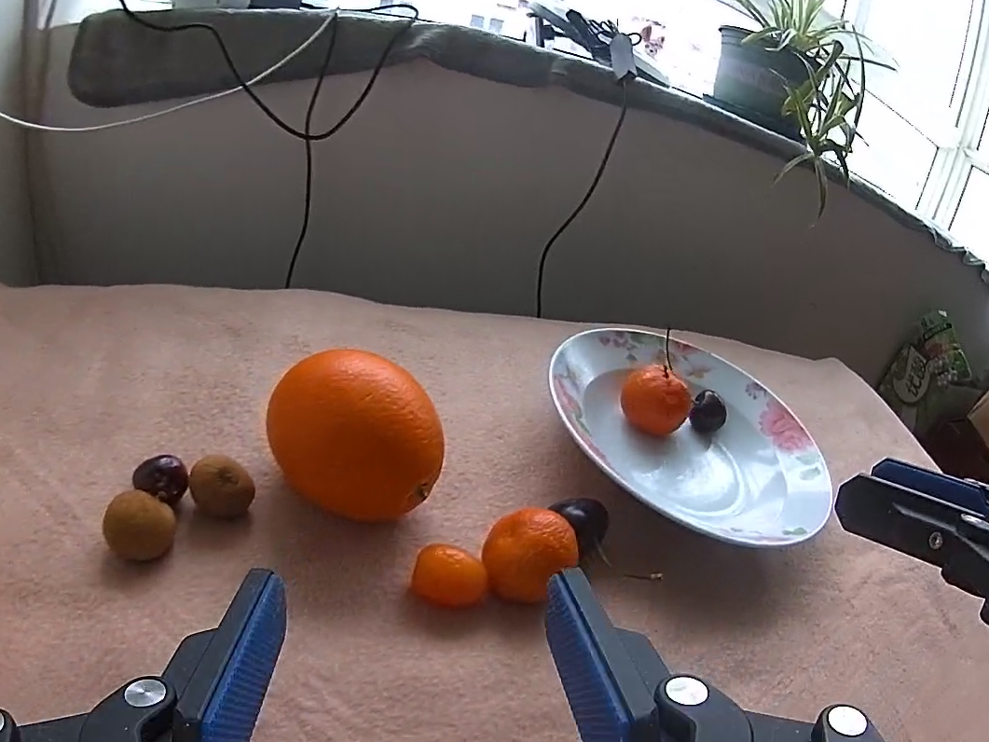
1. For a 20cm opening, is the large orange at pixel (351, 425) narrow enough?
Yep.
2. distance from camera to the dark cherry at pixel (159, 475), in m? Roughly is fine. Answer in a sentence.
Looking through the camera, the dark cherry at pixel (159, 475) is about 0.22m away.
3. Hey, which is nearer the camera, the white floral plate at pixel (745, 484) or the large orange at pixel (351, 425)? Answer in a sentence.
Of the white floral plate at pixel (745, 484) and the large orange at pixel (351, 425), the shallower in depth is the large orange.
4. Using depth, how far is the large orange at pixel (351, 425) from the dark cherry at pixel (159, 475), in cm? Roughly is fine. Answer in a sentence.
The actual distance between the large orange at pixel (351, 425) and the dark cherry at pixel (159, 475) is close to 8cm.
